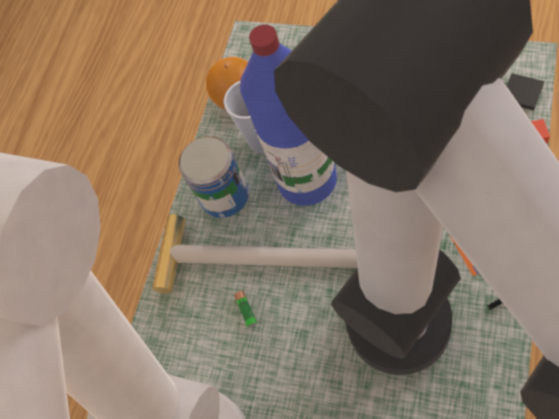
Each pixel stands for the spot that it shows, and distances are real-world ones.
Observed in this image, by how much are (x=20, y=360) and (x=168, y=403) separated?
0.868 feet

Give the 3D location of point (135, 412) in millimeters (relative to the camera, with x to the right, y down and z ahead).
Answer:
(-124, 175, 589)

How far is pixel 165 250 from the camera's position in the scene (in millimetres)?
949

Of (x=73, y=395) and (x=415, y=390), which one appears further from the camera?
(x=415, y=390)

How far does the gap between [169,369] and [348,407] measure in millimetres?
241

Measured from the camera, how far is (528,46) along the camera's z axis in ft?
3.349

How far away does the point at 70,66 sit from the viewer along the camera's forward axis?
224.2cm

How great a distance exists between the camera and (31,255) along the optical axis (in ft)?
1.241

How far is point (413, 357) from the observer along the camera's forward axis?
0.809 meters

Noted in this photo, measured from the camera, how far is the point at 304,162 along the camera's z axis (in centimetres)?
86.7

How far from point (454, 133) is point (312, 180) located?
556 mm

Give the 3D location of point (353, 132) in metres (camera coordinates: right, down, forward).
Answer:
(0.040, -0.042, 0.365)

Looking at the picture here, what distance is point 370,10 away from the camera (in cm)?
34.0

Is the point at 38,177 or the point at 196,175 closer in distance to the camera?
the point at 38,177

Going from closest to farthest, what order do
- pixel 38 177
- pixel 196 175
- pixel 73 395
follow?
pixel 38 177 < pixel 73 395 < pixel 196 175

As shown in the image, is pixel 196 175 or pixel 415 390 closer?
pixel 415 390

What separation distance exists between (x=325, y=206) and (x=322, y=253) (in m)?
0.087

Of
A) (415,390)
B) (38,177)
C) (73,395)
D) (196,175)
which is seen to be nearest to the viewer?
(38,177)

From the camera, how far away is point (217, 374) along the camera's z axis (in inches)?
34.72

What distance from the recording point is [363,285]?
68.6 centimetres

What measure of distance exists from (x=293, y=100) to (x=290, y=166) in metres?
0.487

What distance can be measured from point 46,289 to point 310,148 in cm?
49.8

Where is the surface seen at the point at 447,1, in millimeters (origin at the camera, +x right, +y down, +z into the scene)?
(85, -105, 339)
